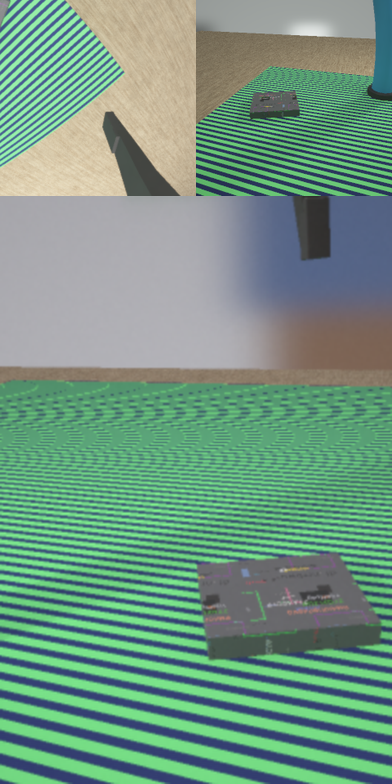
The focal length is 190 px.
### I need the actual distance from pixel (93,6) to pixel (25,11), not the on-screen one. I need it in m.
0.76

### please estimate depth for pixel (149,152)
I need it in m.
1.80

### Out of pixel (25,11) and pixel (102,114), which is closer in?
pixel (25,11)

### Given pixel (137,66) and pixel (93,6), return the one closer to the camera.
pixel (93,6)

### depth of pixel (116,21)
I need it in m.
1.08

